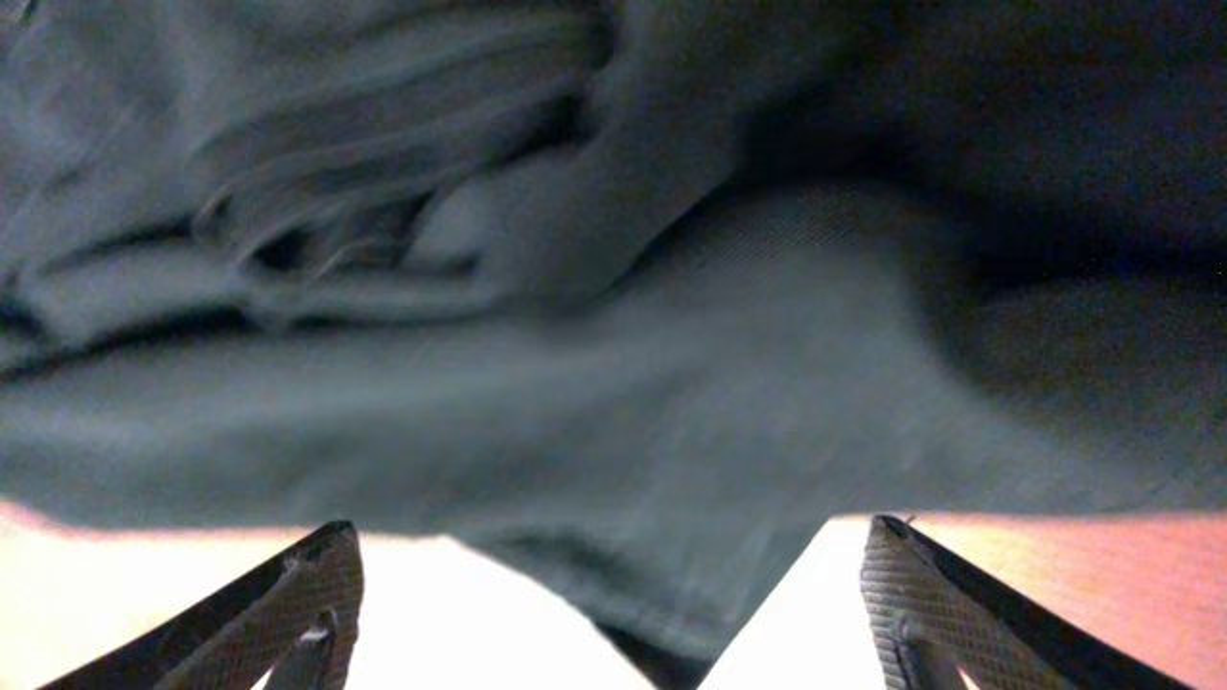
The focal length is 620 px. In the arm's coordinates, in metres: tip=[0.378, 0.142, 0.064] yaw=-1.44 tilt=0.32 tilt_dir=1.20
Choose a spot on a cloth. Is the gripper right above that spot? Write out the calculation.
Cloth: pixel (863, 209)
Where the gripper would land: (683, 412)
Offset right in the image ~ 0.036 m
Offset up in the image ~ 0.052 m
Image right, in the arm's axes = (cos(yaw), sin(yaw)) = (cos(-1.44), sin(-1.44)) = (0.130, -0.991)
Image up, in the arm's axes = (-sin(yaw), cos(yaw)) = (0.991, 0.130)
Move = offset right * image right + offset up * image up = 0.036 * (0.130, -0.991) + 0.052 * (0.991, 0.130) = (0.056, -0.029) m
New position = tip + move = (0.378, 0.142) + (0.056, -0.029) = (0.434, 0.113) m
Distance to move = sqrt(0.056**2 + (-0.029)**2) = 0.063 m
Lined up (within 0.02 m)? 0.063 >= 0.02, so no
